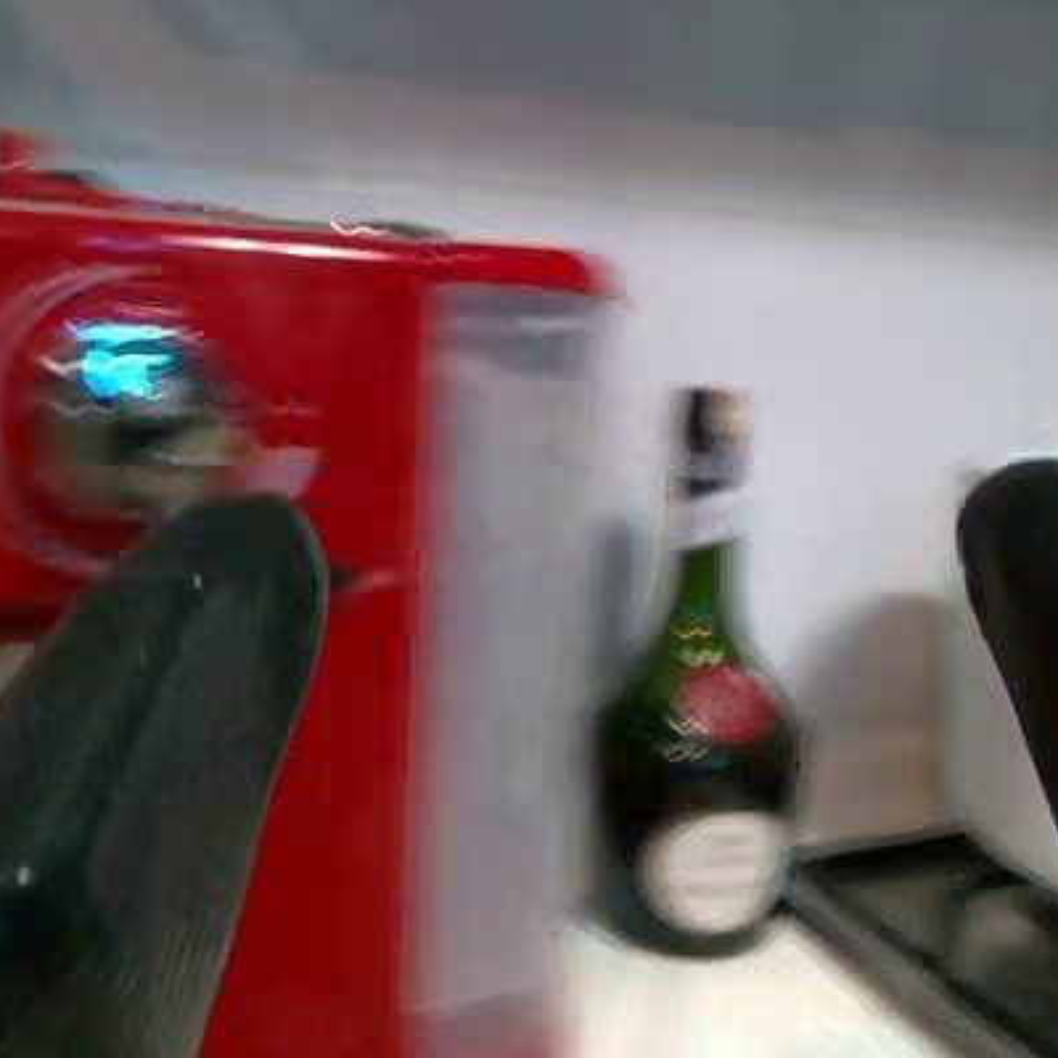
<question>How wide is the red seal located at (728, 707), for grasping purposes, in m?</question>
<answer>From the image, the width of the red seal located at (728, 707) is estimated at 0.047 metres.</answer>
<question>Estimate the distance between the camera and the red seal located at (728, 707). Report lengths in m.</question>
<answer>The range from the camera to the red seal located at (728, 707) is 0.467 metres.</answer>
